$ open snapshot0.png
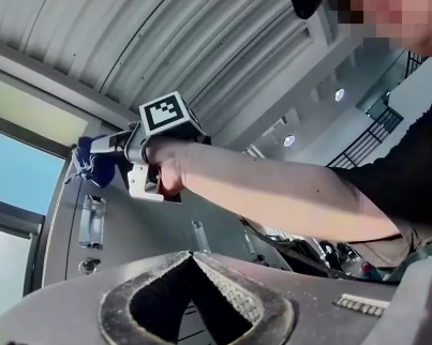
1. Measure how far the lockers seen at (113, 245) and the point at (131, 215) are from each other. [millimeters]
The 3D distance between the lockers seen at (113, 245) and the point at (131, 215) comes to 80 millimetres.
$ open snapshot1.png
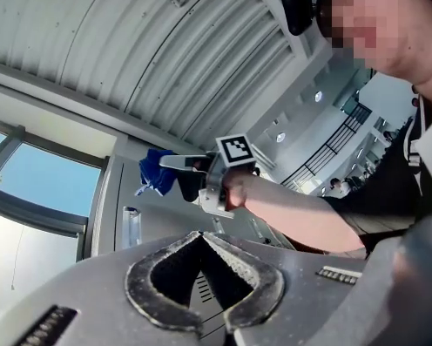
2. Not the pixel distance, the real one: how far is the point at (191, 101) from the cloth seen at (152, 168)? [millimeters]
The vector from the point at (191, 101) to the cloth seen at (152, 168) has a length of 1291 millimetres.
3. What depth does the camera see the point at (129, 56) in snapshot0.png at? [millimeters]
The estimated depth of the point at (129, 56) in snapshot0.png from the camera is 963 millimetres.
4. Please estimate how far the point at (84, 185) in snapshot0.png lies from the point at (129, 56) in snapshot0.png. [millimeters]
Taking depth into account, the point at (84, 185) in snapshot0.png and the point at (129, 56) in snapshot0.png are 1216 millimetres apart.
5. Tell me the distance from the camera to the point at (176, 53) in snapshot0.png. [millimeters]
Relative to the camera, the point at (176, 53) in snapshot0.png sits at a depth of 1085 millimetres.
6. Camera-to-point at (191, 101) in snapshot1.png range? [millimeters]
The point at (191, 101) in snapshot1.png has a depth from the camera of 1282 millimetres.
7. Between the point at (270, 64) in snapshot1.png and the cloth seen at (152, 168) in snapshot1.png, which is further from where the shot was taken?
Looking at the cloth seen at (152, 168) in snapshot1.png and the point at (270, 64) in snapshot1.png, the one further back is the point at (270, 64) in snapshot1.png.
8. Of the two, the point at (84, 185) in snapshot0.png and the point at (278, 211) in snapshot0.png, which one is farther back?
Of the pair the point at (84, 185) in snapshot0.png and the point at (278, 211) in snapshot0.png, the one farther out is the point at (84, 185) in snapshot0.png.
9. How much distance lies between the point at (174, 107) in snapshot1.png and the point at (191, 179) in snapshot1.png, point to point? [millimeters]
A string stretched from the point at (174, 107) in snapshot1.png to the point at (191, 179) in snapshot1.png would measure 1272 millimetres.
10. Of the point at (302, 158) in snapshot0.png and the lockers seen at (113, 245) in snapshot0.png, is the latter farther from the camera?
no
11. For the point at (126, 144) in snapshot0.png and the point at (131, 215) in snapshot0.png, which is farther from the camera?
In terms of distance to the camera, between the point at (126, 144) in snapshot0.png and the point at (131, 215) in snapshot0.png the larger belongs to the point at (131, 215) in snapshot0.png.
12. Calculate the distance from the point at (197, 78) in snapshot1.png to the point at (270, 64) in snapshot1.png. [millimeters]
Going straight from the point at (197, 78) in snapshot1.png to the point at (270, 64) in snapshot1.png covers 887 millimetres.
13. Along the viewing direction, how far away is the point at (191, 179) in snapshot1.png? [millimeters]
The distance from the camera to the point at (191, 179) in snapshot1.png is 269 millimetres.
